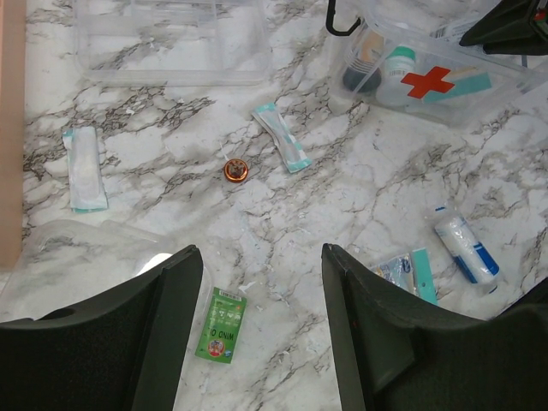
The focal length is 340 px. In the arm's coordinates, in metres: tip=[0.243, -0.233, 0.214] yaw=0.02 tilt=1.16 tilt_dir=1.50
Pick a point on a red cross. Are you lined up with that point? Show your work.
Red cross: at (431, 81)
Spot straight below the gripper: (228, 281)
Gap right in the image ≈ 0.211 m
Gap up in the image ≈ 0.213 m
Image right, in the arm's axes = (cos(yaw), sin(yaw)) = (cos(0.02), sin(0.02)) = (1.000, 0.020)
Image up, in the arm's axes = (-sin(yaw), cos(yaw)) = (-0.020, 1.000)
Move = gap right × image right + gap up × image up = 0.211 × (1.000, 0.020) + 0.213 × (-0.020, 1.000) = (0.207, 0.217) m
Target = tip + move = (0.243, -0.233) + (0.207, 0.217) = (0.450, -0.016) m
Distance to move = √(0.207² + 0.217²) = 0.300 m
Lined up (within 0.02 m)? 0.300 ≥ 0.02, so no
